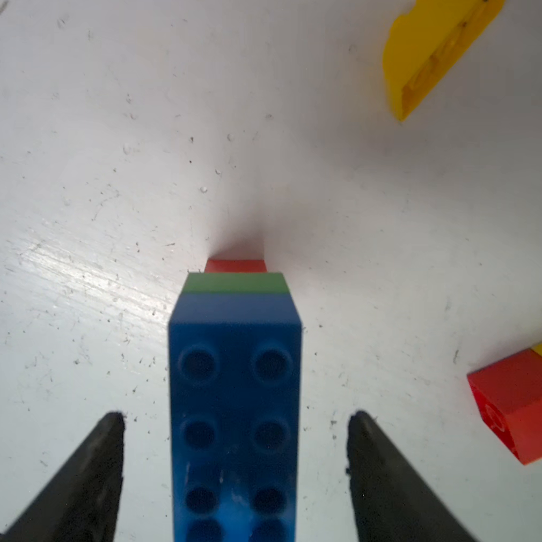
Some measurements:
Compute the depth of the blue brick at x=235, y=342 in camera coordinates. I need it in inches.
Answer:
3.3
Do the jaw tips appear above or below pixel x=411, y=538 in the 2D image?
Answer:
above
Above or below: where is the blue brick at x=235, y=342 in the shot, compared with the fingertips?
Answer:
above
